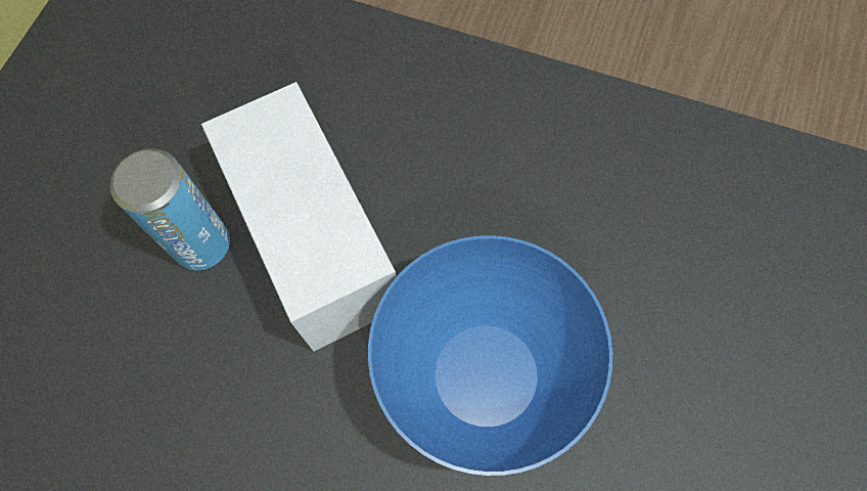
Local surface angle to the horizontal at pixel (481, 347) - 0°
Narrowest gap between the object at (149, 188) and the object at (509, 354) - 16.7 centimeters
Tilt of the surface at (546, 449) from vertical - 18°
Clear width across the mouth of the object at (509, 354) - 17.0 centimeters
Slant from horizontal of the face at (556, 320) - 59°
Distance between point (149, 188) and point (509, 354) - 31.2 centimeters
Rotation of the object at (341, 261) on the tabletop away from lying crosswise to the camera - 63°
